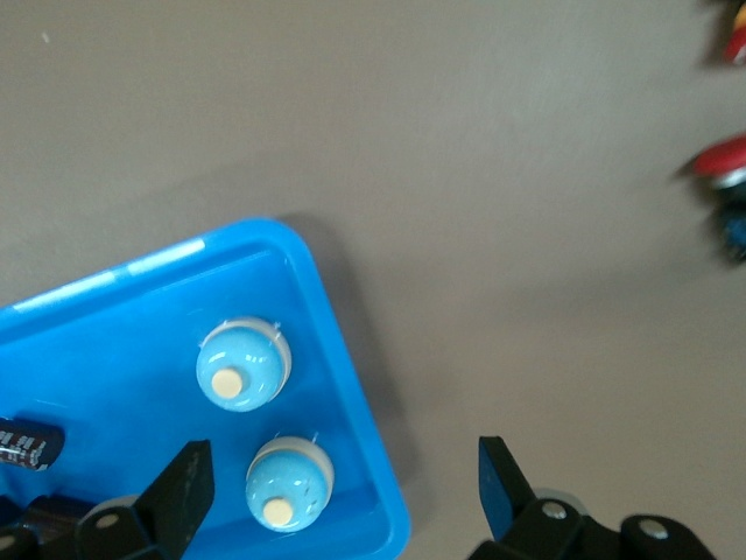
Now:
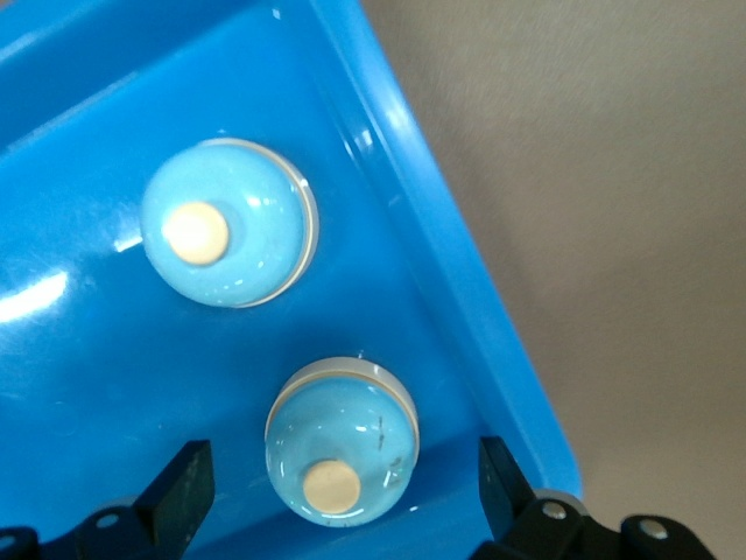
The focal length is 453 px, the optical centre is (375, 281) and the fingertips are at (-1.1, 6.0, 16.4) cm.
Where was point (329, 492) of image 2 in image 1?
[276, 514]
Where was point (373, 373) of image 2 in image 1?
[310, 450]
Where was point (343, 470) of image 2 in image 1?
[285, 504]
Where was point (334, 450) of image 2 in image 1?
[281, 493]
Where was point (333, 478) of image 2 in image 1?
[279, 507]
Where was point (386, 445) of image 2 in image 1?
[309, 493]
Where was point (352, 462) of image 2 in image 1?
[290, 500]
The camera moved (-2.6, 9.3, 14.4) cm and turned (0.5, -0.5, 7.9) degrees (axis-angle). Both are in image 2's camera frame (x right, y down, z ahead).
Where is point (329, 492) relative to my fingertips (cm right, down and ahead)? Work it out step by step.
Match in image 1: (276, 514)
Lens distortion: small
With the camera's turn undone = (276, 514) rotated by (-0.5, 0.5, -7.9) degrees = (313, 530)
Parallax in y = 530 - 492 = 38 px
Pixels from centre = 530 - 281 = 249 px
Depth = (focal length * move down - pixels from centre * move ahead) / parallax = (453 * 9.3 - 249 * 14.4) / 38 = (4212.9 - 3585.6) / 38 = 627.3 / 38 = 16.5 cm
Right of the camera = (x - centre x) * depth / focal length = (329 - 375) * 16.5 / 453 = -1.7 cm
Down from the camera = (y - centre y) * depth / focal length = (492 - 281) * 16.5 / 453 = 7.7 cm
From the fingertips = (right, down, depth) - fingertips = (-1.7, 7.7, 16.5) - (-1.1, 6.0, 16.4) = (-0.6, 1.7, 0.1) cm
Is that point where the fingertips would close? maybe
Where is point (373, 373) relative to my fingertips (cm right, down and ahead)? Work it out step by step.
Match in image 1: (310, 450)
Lens distortion: small
With the camera's turn undone = (310, 450) rotated by (-0.5, 0.5, -7.9) degrees = (338, 461)
Parallax in y = 461 - 373 = 88 px
Pixels from centre = 461 - 281 = 180 px
Depth = (focal length * move down - pixels from centre * move ahead) / parallax = (453 * 9.3 - 180 * 14.4) / 88 = (4212.9 - 2592) / 88 = 1620.9 / 88 = 18.4 cm
Right of the camera = (x - centre x) * depth / focal length = (373 - 375) * 18.4 / 453 = -0.1 cm
Down from the camera = (y - centre y) * depth / focal length = (373 - 281) * 18.4 / 453 = 3.7 cm
From the fingertips = (right, down, depth) - fingertips = (-0.1, 3.7, 18.4) - (-1.1, 6.0, 16.4) = (1.0, -2.3, 2.0) cm
Is that point where the fingertips would close? no
